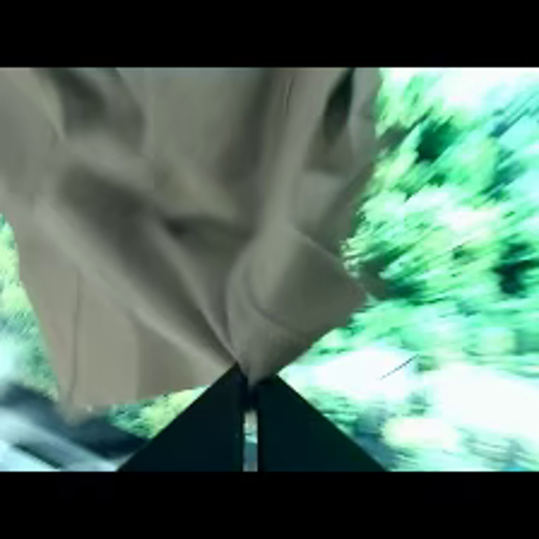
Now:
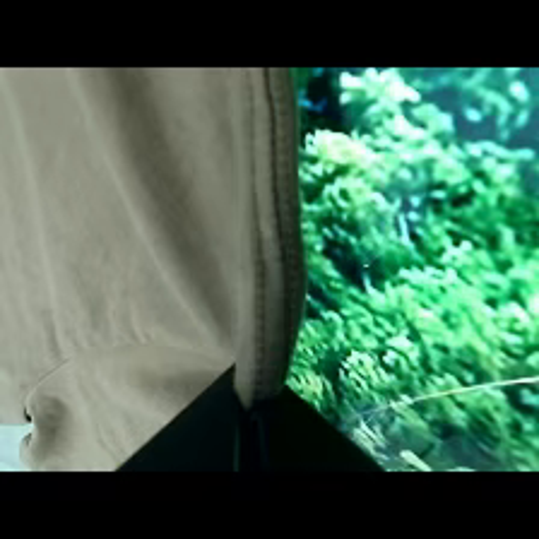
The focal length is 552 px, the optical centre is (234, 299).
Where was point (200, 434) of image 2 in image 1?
on the gripper
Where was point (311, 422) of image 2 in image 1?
on the gripper
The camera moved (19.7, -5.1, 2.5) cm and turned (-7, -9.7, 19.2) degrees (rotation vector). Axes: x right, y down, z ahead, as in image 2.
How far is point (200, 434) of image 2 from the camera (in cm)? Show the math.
In image 1: it moves with the camera, so can't triangulate
Depth ≈ 11.7 cm
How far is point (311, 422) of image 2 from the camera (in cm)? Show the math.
In image 1: it moves with the camera, so can't triangulate
Depth ≈ 12.4 cm
